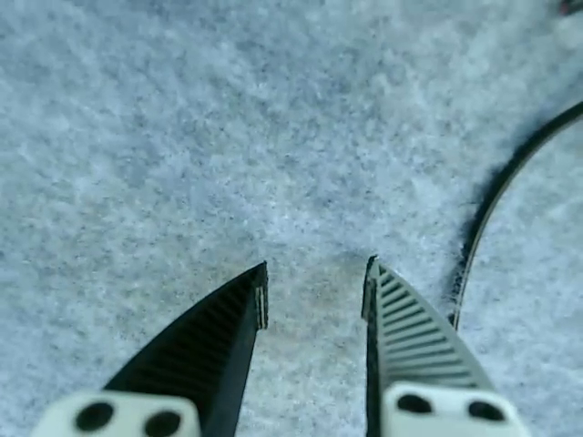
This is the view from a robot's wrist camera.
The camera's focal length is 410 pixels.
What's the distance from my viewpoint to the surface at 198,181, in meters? It's 0.114 m away.
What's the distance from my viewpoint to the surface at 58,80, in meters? It's 0.101 m away.
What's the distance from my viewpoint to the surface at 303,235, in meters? It's 0.121 m away.
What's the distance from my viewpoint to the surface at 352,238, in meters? It's 0.121 m away.
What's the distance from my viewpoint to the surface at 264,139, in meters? It's 0.105 m away.
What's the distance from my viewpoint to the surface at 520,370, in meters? It's 0.149 m away.
